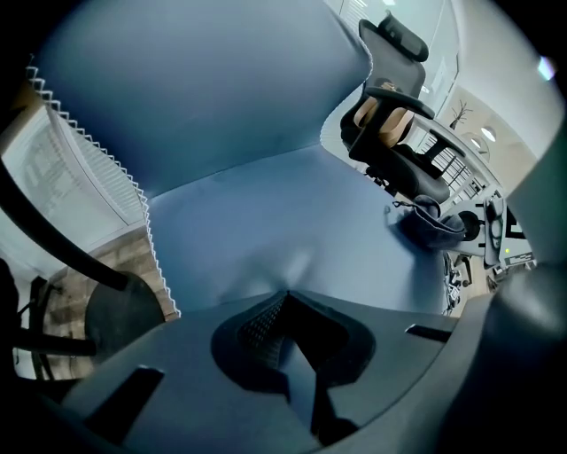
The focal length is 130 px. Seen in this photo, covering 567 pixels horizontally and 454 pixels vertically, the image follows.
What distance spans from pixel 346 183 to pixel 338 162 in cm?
7.4

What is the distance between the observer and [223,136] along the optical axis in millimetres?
142

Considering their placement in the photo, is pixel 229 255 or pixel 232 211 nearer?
pixel 229 255

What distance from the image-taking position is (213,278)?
0.334ft

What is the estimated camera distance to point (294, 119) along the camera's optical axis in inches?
7.54

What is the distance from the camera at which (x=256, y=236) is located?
132mm

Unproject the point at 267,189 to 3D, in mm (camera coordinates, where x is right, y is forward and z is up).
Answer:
(-21, 172, 49)

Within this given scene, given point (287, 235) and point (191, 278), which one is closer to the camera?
point (191, 278)

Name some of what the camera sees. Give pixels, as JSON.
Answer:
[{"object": "cloth", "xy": [430, 226]}]

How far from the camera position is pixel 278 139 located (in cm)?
20.3

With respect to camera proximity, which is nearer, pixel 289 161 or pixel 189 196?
pixel 189 196

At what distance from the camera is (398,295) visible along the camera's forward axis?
11.6 centimetres

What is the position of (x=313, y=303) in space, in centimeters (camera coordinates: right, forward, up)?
(2.0, 8.3, -5.3)

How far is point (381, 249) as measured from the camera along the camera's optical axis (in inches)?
5.86

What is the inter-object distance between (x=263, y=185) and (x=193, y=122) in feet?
0.372

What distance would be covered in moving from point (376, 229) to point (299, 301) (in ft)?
0.498

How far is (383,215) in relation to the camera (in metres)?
0.188

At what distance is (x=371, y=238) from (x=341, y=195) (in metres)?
0.078
